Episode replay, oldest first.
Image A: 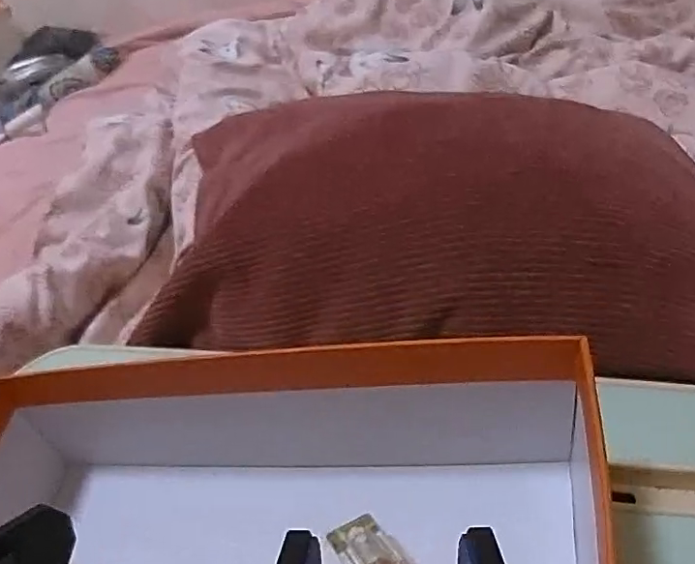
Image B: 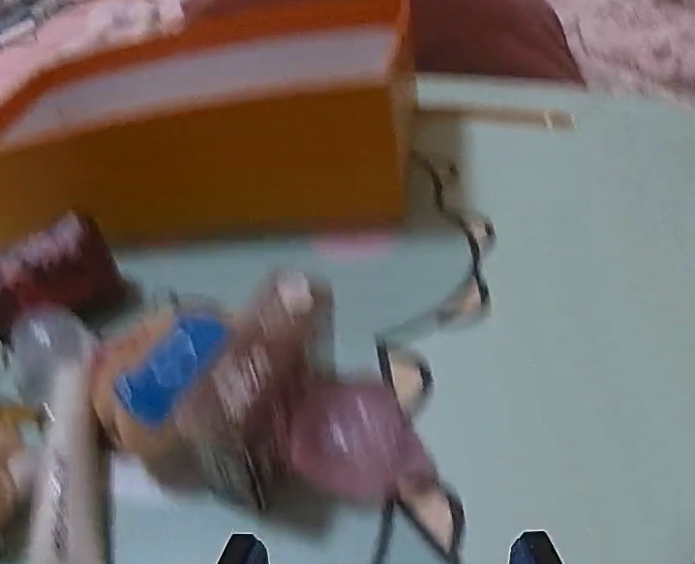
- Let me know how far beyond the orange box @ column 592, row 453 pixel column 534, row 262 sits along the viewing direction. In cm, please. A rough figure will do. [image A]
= 9
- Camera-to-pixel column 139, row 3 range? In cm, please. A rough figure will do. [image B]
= 78
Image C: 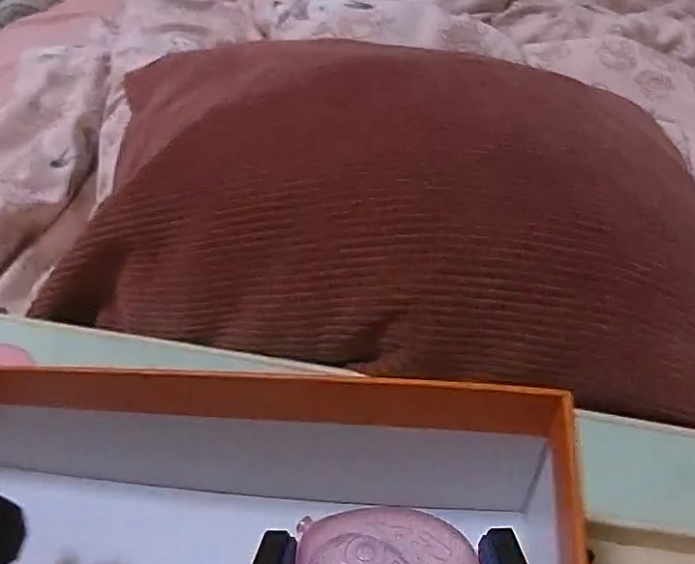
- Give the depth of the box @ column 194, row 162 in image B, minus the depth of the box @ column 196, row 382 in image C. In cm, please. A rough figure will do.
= 9
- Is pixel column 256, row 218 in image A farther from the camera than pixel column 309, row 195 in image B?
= yes
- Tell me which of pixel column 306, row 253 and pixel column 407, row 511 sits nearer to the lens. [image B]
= pixel column 407, row 511
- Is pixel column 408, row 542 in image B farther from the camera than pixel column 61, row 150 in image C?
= no
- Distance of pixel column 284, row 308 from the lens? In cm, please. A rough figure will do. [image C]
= 22
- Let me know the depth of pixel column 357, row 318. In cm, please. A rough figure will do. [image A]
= 27
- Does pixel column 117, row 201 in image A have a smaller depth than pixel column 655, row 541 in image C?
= no
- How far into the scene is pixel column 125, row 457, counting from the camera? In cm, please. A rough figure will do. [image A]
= 25
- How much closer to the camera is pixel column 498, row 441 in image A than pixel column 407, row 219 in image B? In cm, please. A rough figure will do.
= 6
